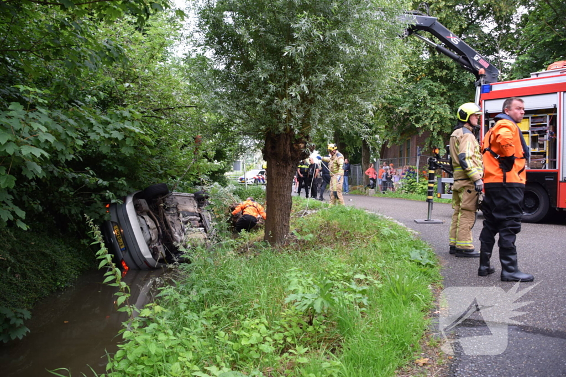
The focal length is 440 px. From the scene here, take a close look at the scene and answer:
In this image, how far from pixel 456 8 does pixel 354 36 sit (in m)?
18.2

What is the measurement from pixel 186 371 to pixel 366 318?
1477 millimetres

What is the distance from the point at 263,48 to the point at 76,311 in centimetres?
465

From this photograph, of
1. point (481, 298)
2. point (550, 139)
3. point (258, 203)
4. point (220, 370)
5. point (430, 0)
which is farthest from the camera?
point (430, 0)

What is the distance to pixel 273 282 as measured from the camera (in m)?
5.00

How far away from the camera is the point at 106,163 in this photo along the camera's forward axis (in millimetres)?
8156

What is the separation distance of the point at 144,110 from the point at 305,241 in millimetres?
3793

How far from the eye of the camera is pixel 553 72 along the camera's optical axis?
9844 millimetres

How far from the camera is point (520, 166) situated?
471 cm

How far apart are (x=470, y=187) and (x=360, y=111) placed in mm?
1858

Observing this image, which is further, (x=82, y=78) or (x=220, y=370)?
(x=82, y=78)

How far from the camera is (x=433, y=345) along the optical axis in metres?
3.24

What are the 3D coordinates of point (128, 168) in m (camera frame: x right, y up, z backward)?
(-2.92, 0.38, -8.34)

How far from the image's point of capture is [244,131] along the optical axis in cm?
671

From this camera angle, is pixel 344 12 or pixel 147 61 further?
pixel 147 61

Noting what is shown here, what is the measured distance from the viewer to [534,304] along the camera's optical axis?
3869 millimetres

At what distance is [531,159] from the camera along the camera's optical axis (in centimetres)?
990

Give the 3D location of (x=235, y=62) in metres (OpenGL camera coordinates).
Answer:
(-0.71, 1.89, -6.57)

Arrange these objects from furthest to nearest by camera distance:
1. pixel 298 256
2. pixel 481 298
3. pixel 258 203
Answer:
pixel 258 203 > pixel 298 256 > pixel 481 298

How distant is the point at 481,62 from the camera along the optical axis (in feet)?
41.3

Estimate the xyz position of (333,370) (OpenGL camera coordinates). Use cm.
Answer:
(34, -122, -295)

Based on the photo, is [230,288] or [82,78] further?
[82,78]

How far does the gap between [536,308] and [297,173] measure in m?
16.1
